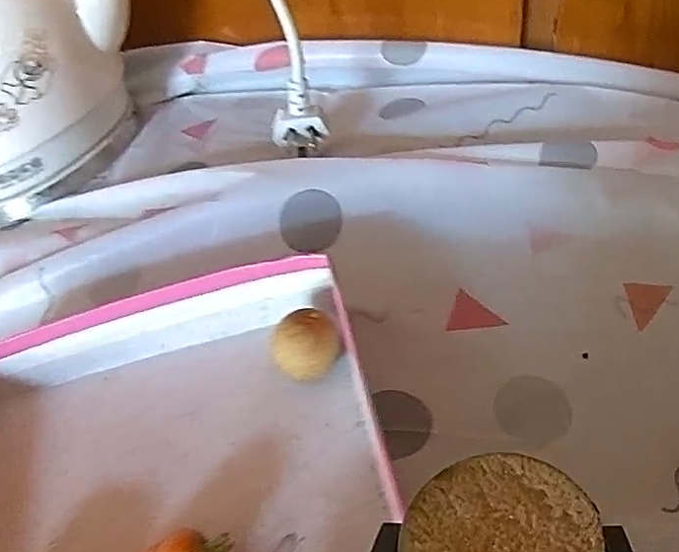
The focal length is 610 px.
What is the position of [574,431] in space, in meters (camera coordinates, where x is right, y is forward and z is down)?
(0.087, 0.208, 0.057)

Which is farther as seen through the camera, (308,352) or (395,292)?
(395,292)

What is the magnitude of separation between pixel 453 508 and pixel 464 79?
0.355m

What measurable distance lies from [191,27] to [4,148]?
0.585 feet

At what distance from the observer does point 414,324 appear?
0.255 meters

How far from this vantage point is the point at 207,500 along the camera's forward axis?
20.4 centimetres

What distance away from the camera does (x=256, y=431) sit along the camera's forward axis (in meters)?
0.221

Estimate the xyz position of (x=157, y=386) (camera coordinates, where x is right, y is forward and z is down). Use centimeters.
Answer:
(-7.8, 24.6, 4.3)

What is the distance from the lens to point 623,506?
18.3 cm

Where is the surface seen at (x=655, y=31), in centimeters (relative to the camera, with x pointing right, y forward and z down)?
(20.8, 36.3, -18.4)

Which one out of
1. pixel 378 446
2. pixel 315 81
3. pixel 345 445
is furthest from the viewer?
pixel 315 81

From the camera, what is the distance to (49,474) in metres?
0.222

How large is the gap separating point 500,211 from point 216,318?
0.145 meters

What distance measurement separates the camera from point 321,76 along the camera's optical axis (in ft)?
1.395

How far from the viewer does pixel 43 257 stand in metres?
0.314

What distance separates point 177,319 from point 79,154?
204 mm

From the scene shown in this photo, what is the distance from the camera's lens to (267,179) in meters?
0.298

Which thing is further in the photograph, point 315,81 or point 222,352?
point 315,81

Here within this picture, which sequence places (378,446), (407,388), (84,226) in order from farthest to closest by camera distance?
(84,226) > (407,388) > (378,446)

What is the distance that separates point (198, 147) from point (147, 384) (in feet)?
0.637

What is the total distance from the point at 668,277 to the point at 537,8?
231 mm

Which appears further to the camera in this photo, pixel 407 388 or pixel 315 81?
pixel 315 81

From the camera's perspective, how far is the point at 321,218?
0.966 feet
